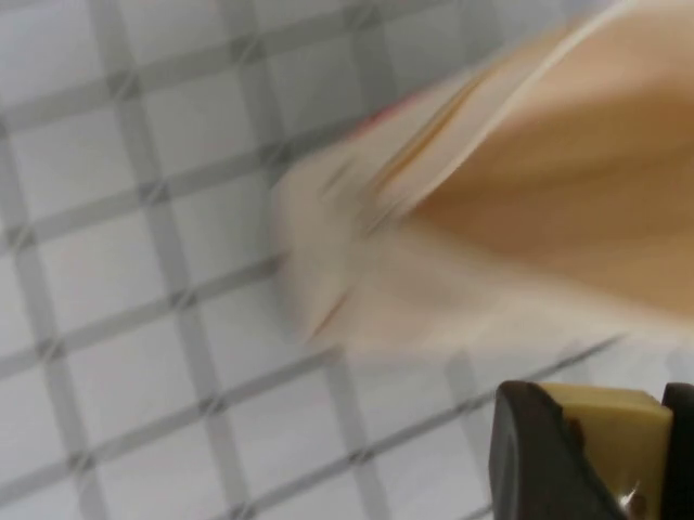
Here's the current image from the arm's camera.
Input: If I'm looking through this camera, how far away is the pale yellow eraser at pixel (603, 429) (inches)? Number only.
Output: 4.0
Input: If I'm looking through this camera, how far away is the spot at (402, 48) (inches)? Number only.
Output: 11.0
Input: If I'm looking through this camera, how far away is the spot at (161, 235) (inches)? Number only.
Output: 10.0
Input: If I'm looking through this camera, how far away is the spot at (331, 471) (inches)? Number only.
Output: 10.5
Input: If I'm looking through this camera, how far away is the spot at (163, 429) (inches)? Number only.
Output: 10.0
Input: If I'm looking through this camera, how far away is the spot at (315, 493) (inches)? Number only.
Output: 10.4
